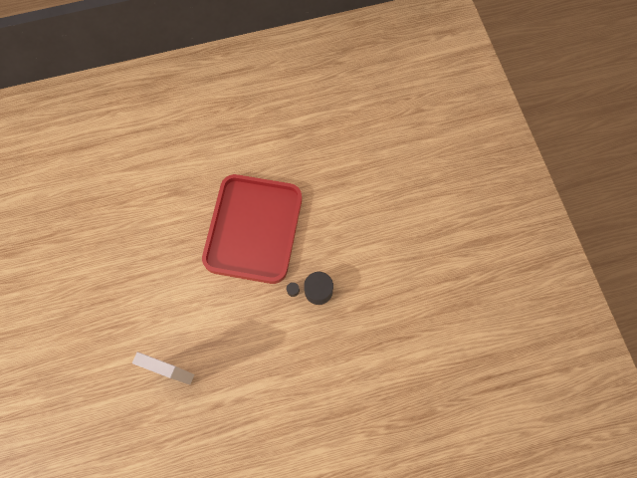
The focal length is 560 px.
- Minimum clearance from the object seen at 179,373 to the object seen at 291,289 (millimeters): 190mm
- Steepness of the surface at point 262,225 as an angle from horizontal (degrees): 0°
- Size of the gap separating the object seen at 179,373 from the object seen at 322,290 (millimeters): 210mm
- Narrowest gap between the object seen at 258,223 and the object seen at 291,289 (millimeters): 14mm
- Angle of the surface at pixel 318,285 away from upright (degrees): 90°
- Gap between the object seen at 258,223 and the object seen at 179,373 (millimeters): 159mm
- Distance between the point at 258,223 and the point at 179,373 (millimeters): 284mm
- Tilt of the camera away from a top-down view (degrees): 19°
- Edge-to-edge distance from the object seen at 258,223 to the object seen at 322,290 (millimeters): 36mm
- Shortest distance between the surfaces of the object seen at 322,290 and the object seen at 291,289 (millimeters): 8mm
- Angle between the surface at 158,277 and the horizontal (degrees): 0°
